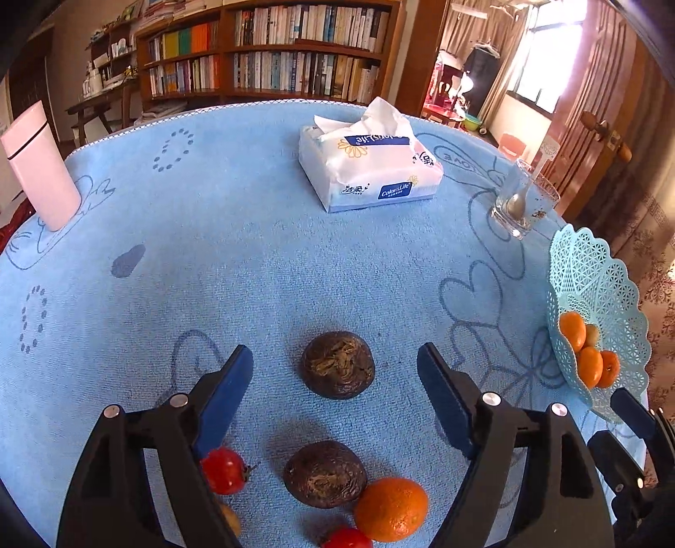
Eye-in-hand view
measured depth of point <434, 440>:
129 mm.
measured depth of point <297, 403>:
135 mm.
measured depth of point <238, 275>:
173 mm.
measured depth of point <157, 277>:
160 mm.
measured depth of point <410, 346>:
163 mm.
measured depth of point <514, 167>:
226 mm.
